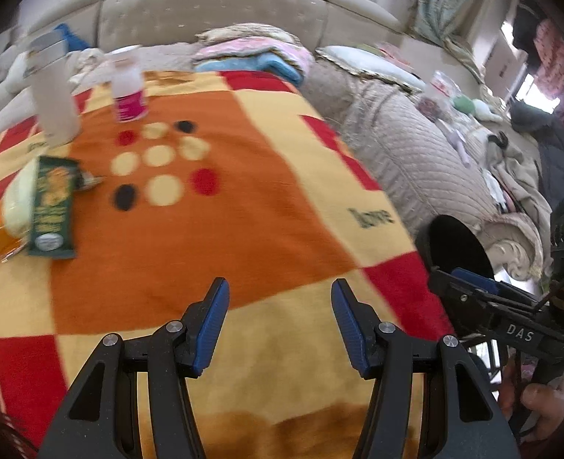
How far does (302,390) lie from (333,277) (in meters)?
0.087

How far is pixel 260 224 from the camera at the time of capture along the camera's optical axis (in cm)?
18.6

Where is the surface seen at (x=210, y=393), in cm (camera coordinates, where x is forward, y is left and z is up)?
(11.0, 4.4, -10.2)

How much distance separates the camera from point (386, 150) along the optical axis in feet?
2.836

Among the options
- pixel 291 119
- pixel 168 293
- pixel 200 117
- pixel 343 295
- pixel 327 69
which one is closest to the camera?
pixel 343 295

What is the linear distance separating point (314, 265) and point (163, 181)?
156 mm

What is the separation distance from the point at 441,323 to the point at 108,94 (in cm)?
59.3

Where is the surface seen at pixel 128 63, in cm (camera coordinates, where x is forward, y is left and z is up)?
(17.7, 18.9, 20.5)

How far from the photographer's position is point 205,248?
16.6 centimetres

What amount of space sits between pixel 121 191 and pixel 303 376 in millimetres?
219

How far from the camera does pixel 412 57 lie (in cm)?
117.0

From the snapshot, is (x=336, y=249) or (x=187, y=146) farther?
(x=187, y=146)

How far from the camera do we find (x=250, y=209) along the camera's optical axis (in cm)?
19.3

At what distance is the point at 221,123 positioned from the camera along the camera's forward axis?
0.852ft

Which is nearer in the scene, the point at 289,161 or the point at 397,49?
the point at 289,161

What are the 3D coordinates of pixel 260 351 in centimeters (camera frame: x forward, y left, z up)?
(13.2, 1.4, -7.9)

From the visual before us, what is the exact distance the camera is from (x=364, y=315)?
8.7cm

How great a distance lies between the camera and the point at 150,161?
203 millimetres

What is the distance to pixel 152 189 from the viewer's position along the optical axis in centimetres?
18.5

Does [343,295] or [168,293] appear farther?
[168,293]

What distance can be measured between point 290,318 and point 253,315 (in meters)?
0.025

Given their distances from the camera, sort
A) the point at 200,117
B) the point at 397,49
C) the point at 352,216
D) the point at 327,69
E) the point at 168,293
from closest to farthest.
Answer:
the point at 168,293, the point at 352,216, the point at 200,117, the point at 327,69, the point at 397,49

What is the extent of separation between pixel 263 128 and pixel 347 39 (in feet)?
5.398
